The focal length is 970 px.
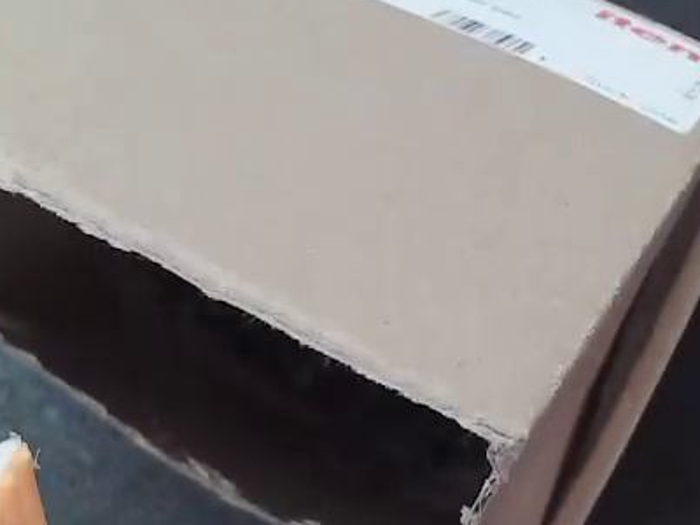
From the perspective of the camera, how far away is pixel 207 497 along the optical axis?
0.299 meters

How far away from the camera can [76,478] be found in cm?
31.5

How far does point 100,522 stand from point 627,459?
6.88 inches

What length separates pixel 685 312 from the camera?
17.8cm

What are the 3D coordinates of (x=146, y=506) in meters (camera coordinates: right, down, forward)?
(-0.068, 0.080, 0.306)

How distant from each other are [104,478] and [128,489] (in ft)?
0.034

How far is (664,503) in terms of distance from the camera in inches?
10.14

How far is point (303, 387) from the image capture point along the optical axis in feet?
0.926

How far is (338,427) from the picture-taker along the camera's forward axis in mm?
279

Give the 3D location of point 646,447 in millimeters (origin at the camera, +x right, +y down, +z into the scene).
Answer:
(85, 52, 261)

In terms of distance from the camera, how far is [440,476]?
0.270 meters

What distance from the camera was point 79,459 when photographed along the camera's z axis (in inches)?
12.43

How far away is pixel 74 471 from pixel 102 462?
13mm

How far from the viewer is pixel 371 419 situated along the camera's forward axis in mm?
278

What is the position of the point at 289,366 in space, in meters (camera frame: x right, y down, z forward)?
(-0.018, 0.031, 0.284)
